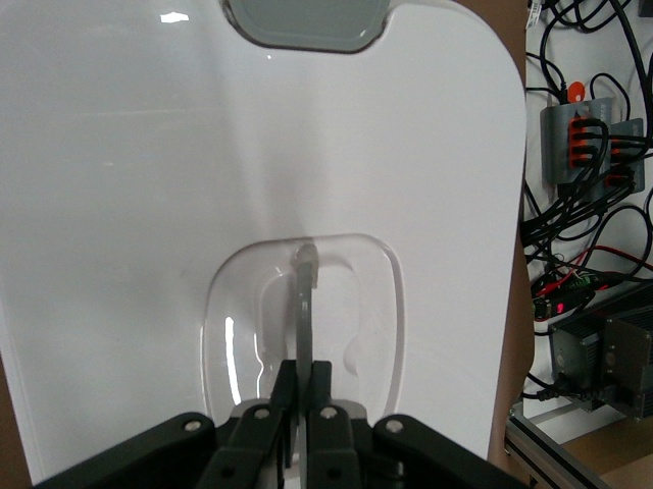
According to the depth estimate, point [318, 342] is 19.6 cm from the camera.
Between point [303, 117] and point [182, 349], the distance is 11.4 cm.
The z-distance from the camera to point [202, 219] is 16.2 cm.
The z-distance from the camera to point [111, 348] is 16.6 cm.
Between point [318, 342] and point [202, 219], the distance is 8.2 cm.
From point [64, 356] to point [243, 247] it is 8.5 cm.
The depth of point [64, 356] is 16.1 cm.
